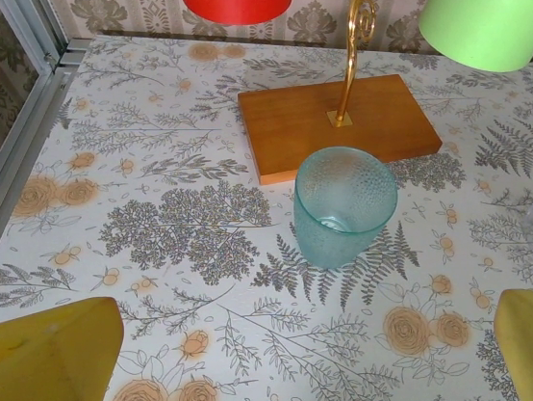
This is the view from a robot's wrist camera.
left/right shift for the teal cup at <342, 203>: 36 millimeters right
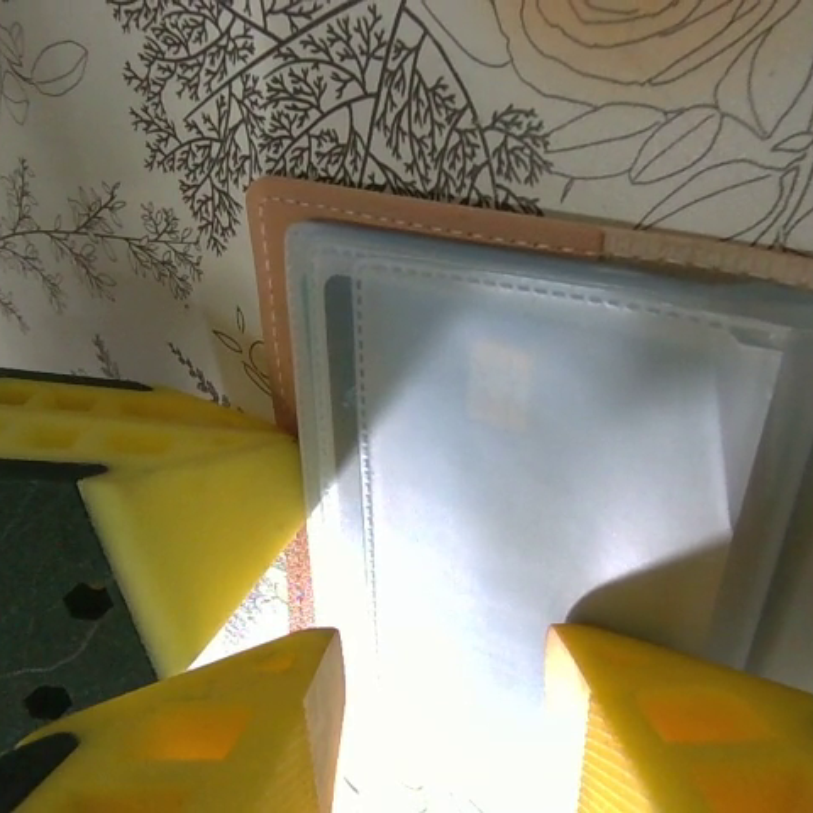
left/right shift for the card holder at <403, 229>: 6 millimeters left
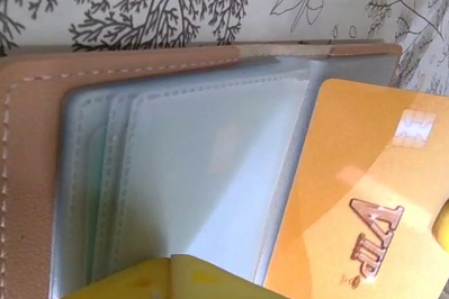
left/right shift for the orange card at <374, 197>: 60 millimeters right
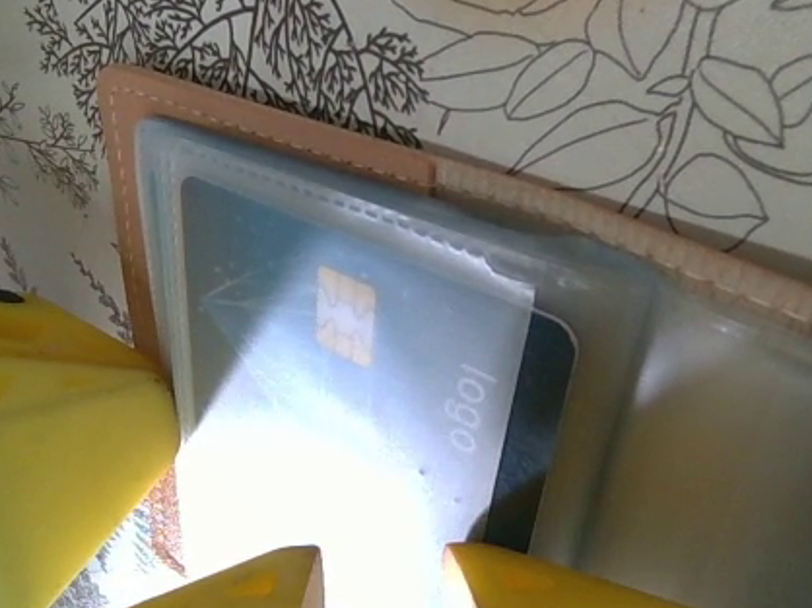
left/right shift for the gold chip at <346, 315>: 5 millimeters left
